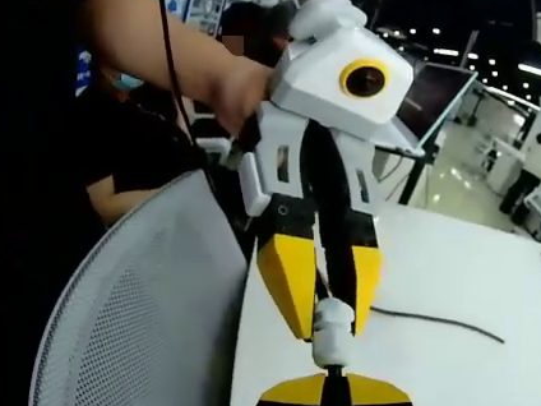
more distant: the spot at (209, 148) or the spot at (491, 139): The spot at (491, 139)
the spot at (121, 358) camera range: 180 millimetres
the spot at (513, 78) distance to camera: 3371 millimetres
